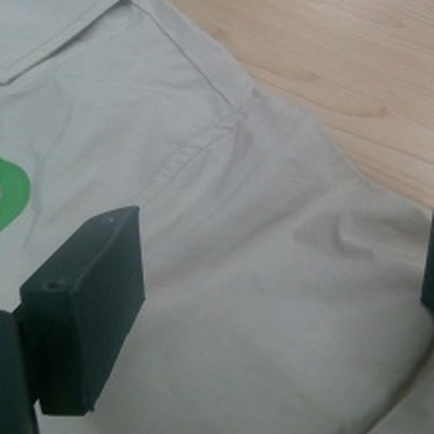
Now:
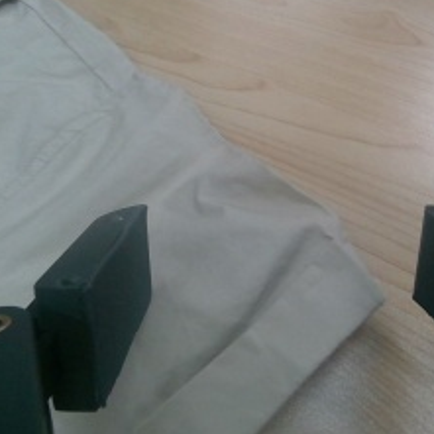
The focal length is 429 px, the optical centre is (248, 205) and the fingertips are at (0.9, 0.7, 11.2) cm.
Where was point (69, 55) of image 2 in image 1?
[186, 65]
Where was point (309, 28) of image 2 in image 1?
[429, 54]
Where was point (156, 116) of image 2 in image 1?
[287, 141]
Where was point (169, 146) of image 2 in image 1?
[302, 174]
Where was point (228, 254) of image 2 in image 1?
[382, 302]
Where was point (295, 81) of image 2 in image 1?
[418, 111]
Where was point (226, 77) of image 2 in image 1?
[346, 101]
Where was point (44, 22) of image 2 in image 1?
[159, 28]
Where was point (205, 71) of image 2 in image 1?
[323, 92]
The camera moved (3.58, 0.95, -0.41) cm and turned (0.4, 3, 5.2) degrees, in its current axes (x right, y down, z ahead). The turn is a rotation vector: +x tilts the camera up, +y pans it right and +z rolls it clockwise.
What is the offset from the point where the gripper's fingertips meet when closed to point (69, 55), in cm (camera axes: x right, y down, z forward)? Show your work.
Match in image 1: (186, 65)
Lens distortion: small
With the camera's turn undone = (186, 65) rotated by (-0.4, -3, -5.2) degrees = (151, 74)
Shift in x = 151 - 69 = 82 px
Pixels from centre = 151 - 248 = -97 px
Depth = (focal length * move right - pixels from centre * move ahead) / shift = (429 * 3.58 - (-97) * (-0.41)) / 82 = (1535.82 - 39.77) / 82 = 1496.05 / 82 = 18.2 cm
Right of the camera = (x - centre x) * depth / focal length = (69 - 248) * 18.2 / 429 = -7.6 cm
Down from the camera = (y - centre y) * depth / focal length = (55 - 205) * 18.2 / 429 = -6.4 cm
Offset = (right, down, depth) - fingertips = (-7.6, -6.4, 18.2) - (0.9, 0.7, 11.2) = (-8.5, -7.1, 7.0) cm
Would closing now pinch that exact spot? no
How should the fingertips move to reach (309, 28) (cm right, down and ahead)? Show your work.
Match in image 1: (429, 54)
Lens distortion: small
With the camera's turn undone = (429, 54) rotated by (-0.4, -3, -5.2) degrees = (389, 46)
Shift in x = 389 - 309 = 80 px
Pixels from centre = 389 - 248 = 141 px
Depth = (focal length * move right - pixels from centre * move ahead) / shift = (429 * 3.58 - 141 * (-0.41)) / 80 = (1535.82 - (-57.81)) / 80 = 1593.63 / 80 = 19.9 cm
Right of the camera = (x - centre x) * depth / focal length = (309 - 248) * 19.9 / 429 = 2.8 cm
Down from the camera = (y - centre y) * depth / focal length = (28 - 205) * 19.9 / 429 = -8.2 cm
Offset = (right, down, depth) - fingertips = (2.8, -8.2, 19.9) - (0.9, 0.7, 11.2) = (1.9, -8.9, 8.7) cm
Would closing now pinch that exact spot? no
